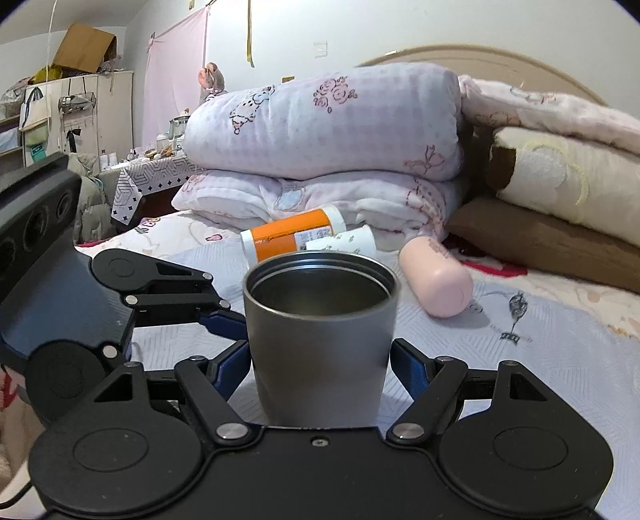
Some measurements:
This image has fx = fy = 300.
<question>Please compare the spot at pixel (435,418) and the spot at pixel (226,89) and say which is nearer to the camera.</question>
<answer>In the comparison between the spot at pixel (435,418) and the spot at pixel (226,89), the closer to the camera is the spot at pixel (435,418).</answer>
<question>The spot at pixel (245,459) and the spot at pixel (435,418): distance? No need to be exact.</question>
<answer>The actual distance between the spot at pixel (245,459) and the spot at pixel (435,418) is close to 43 millimeters.</answer>
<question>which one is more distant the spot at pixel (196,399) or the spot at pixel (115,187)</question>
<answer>Comparing the spot at pixel (115,187) and the spot at pixel (196,399), the more distant object is the spot at pixel (115,187).</answer>
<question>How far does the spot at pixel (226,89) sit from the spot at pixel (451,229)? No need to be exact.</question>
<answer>The distance of the spot at pixel (451,229) from the spot at pixel (226,89) is about 1489 millimeters.</answer>
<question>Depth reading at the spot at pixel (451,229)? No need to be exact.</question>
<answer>The z-distance from the camera to the spot at pixel (451,229) is 490 millimeters.</answer>
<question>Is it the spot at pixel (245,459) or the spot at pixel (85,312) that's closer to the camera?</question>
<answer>In the comparison between the spot at pixel (245,459) and the spot at pixel (85,312), the closer to the camera is the spot at pixel (245,459).</answer>
